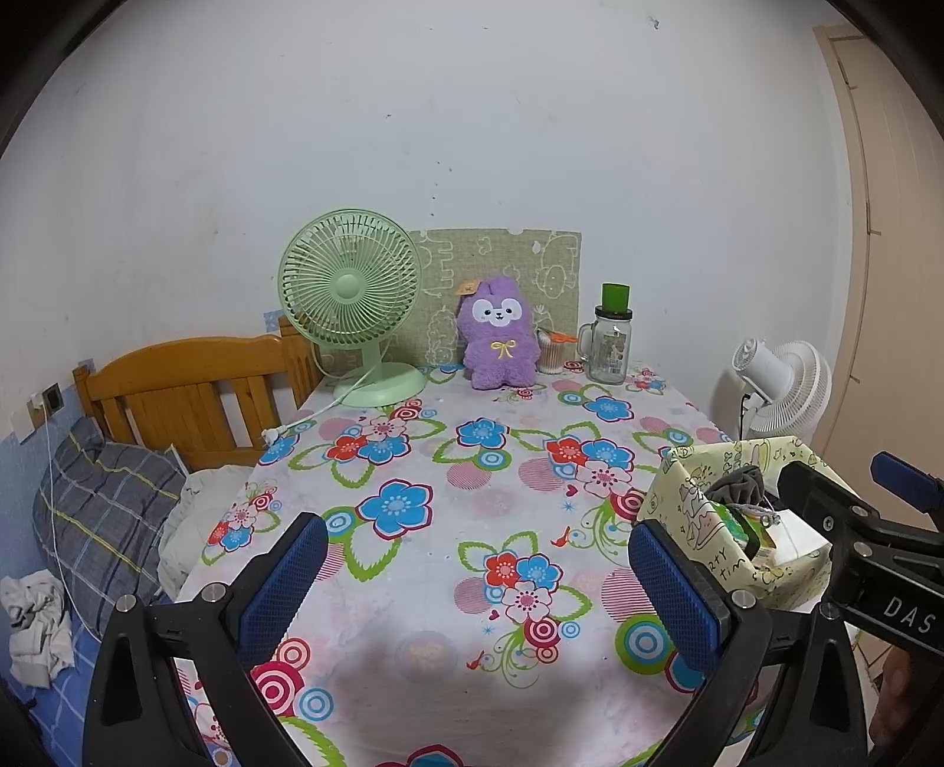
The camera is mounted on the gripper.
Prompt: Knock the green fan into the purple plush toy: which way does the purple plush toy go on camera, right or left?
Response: right

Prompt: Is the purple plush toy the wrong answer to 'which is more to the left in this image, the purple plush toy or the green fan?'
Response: yes

